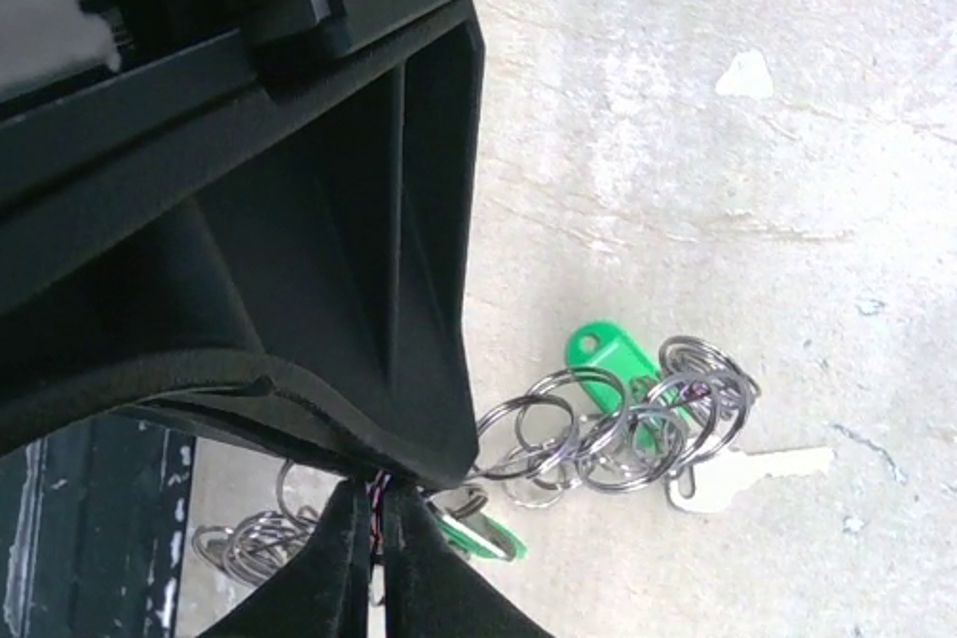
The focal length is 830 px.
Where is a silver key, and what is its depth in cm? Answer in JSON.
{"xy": [716, 479], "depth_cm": 27.4}
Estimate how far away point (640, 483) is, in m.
0.278
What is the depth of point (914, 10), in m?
0.260
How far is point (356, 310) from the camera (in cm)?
11.9
